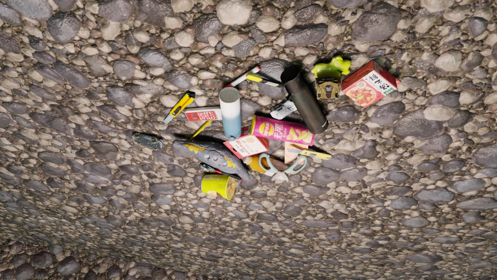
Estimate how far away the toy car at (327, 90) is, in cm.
102.1
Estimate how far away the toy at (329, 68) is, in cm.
99.1
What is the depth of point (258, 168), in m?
1.347
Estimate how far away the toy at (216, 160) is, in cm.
135.9
